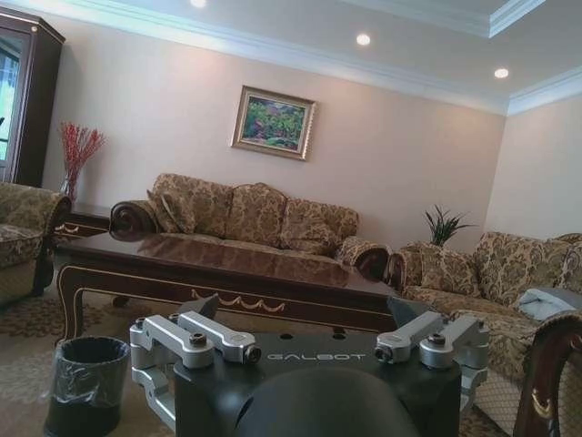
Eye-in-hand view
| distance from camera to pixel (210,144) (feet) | 12.2 |
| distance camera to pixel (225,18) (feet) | 11.2 |
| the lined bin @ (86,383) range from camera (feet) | 3.6 |
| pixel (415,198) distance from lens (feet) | 13.1 |
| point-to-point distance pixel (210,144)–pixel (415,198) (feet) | 7.6 |
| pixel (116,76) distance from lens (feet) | 11.7 |
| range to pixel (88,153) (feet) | 11.5 |
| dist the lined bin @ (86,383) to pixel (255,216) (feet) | 8.1 |
